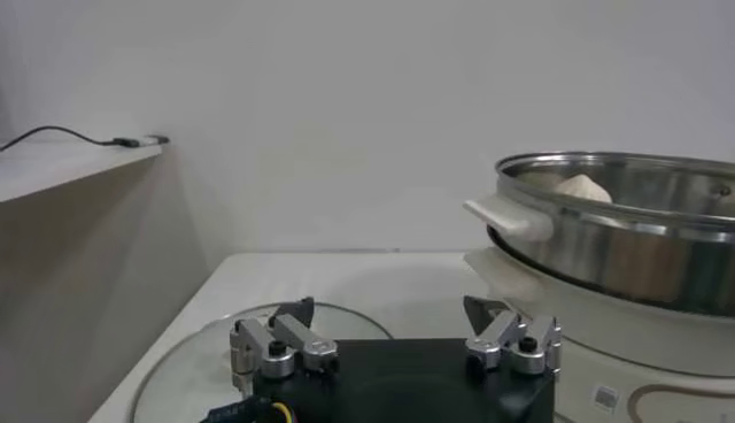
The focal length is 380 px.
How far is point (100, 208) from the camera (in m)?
0.704
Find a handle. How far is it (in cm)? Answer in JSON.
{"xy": [513, 220], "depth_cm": 32.1}
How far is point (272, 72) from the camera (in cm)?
63.0
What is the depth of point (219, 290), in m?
0.592
